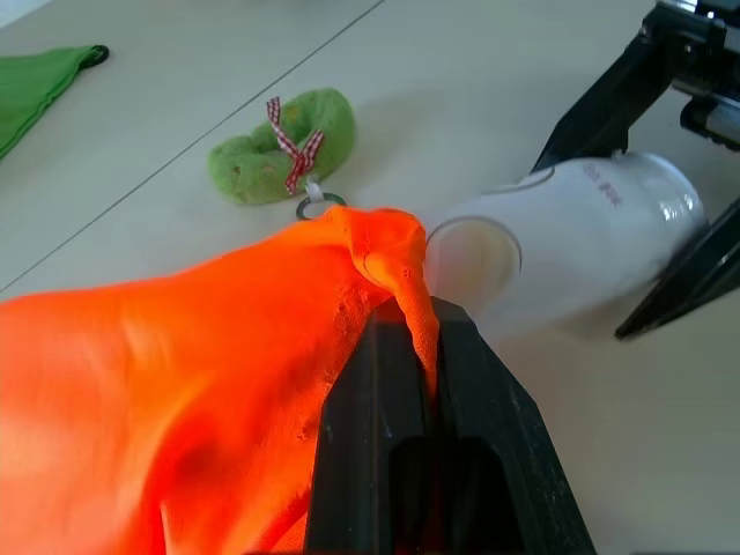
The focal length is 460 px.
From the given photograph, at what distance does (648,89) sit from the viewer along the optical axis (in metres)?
0.155

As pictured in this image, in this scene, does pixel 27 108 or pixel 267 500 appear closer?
pixel 267 500

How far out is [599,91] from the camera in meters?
0.155

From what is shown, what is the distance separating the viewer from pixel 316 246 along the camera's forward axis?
0.386 feet

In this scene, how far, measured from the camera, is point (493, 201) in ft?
0.449

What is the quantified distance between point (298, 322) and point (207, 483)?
4.0 cm

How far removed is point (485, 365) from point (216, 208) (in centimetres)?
21.6

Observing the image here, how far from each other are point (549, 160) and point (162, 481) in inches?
5.97

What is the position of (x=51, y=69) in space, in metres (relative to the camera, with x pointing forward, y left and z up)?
(0.385, 0.273, 0.179)

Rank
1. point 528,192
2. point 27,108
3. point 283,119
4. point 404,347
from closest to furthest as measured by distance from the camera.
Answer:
point 404,347 < point 528,192 < point 283,119 < point 27,108

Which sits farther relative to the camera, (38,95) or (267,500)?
(38,95)

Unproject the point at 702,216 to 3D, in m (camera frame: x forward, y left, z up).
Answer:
(0.129, -0.095, 0.018)

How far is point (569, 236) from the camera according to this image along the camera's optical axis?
12.9cm

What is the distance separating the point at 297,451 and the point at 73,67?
432mm

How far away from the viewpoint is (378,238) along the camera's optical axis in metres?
0.111

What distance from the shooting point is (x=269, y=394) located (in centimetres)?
10.0

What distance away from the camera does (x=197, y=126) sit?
0.992 feet

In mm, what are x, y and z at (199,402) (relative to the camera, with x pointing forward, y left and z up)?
(101, 38, -28)

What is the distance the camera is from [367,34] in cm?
31.8

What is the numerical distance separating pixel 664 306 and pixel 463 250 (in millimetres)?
66

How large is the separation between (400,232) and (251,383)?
51 millimetres

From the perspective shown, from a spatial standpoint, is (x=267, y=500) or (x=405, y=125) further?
(x=405, y=125)

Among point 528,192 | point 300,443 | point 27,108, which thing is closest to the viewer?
point 300,443
